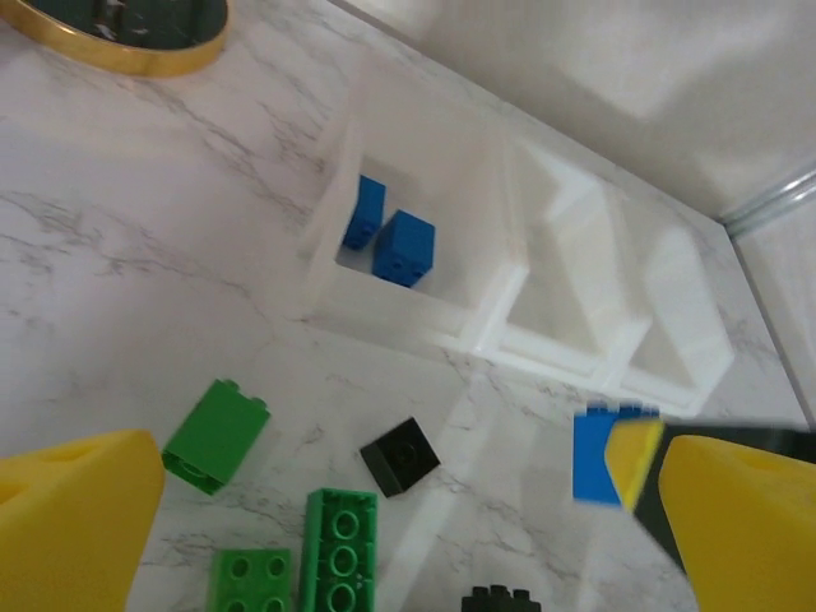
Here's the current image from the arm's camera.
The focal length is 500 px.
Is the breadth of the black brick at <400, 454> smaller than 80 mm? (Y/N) Y.
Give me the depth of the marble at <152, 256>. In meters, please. Roughly 0.28 m.
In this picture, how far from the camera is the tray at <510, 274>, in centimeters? Roughly 31 cm.
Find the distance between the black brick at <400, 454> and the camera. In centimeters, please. Roughly 28 cm.
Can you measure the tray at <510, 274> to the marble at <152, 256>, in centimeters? Roughly 21 cm.
